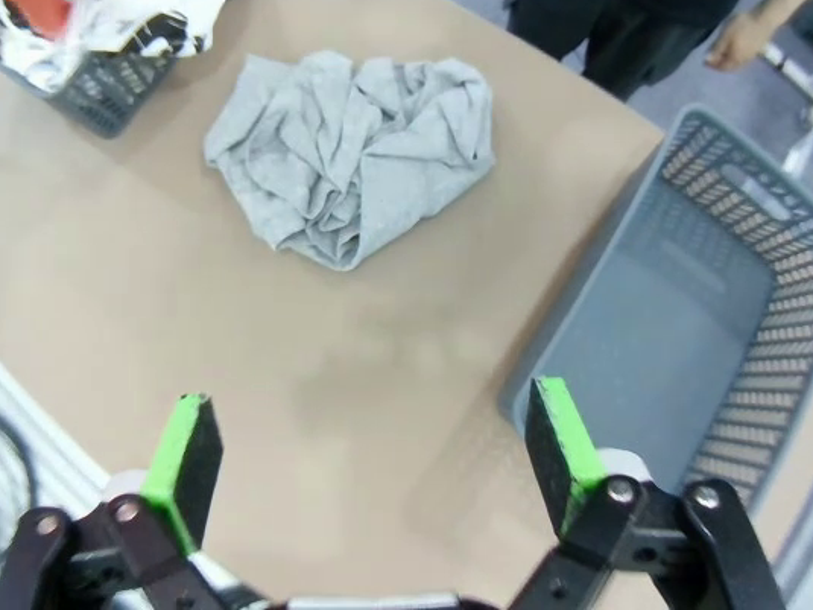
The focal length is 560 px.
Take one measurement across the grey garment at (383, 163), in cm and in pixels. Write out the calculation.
Real span ≈ 26.4 cm
Opposite edges: (206, 153), (488, 170)
Span in the image = √((488 - 206)² + (170 - 153)²) = 283 px
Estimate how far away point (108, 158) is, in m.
0.517
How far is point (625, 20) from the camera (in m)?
0.700
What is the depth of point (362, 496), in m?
0.456
